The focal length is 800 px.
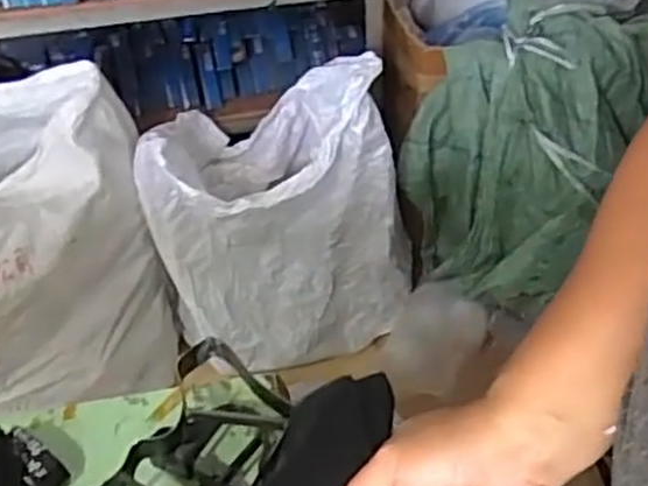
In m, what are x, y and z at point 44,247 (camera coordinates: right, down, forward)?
(-0.483, 0.008, 1.412)

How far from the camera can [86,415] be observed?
0.825 m

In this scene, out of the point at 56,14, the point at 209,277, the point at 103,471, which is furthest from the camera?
the point at 209,277

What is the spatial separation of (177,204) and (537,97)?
711 millimetres

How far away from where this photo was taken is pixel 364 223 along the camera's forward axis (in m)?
1.602

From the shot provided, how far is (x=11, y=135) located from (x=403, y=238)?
80.6 cm

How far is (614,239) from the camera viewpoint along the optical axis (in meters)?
0.400

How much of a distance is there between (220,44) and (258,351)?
25.94 inches

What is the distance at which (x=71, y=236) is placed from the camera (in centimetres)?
142.5

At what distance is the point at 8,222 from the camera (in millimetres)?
1410

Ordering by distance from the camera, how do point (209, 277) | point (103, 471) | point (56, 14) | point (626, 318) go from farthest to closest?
point (209, 277) → point (56, 14) → point (103, 471) → point (626, 318)

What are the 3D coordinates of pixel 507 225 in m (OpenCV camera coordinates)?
(0.370, -0.035, 1.579)

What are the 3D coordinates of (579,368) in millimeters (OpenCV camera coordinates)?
(128, 63, 392)

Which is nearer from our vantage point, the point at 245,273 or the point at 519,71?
the point at 519,71

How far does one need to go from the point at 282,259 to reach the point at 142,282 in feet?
0.947

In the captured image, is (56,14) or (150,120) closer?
(56,14)

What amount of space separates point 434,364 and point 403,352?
0.069 metres

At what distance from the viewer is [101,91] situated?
4.749 feet

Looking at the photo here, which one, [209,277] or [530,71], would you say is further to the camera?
[209,277]

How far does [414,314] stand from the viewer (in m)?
1.712

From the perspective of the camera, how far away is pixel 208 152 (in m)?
1.664

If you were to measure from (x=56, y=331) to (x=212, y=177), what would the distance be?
0.430m

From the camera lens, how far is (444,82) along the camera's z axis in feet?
5.142
